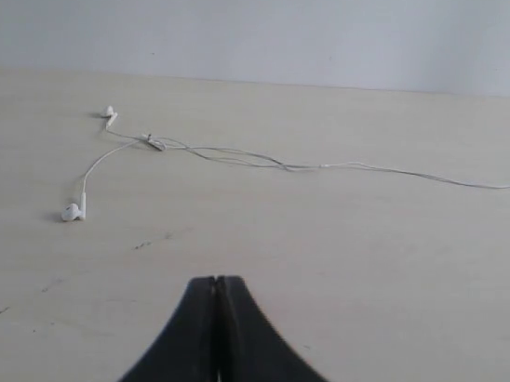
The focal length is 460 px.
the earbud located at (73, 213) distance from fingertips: 0.309 m.
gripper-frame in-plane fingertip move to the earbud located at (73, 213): 0.123 m left / 0.090 m down.
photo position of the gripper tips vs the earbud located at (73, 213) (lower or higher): Lower.
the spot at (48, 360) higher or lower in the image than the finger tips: Lower.
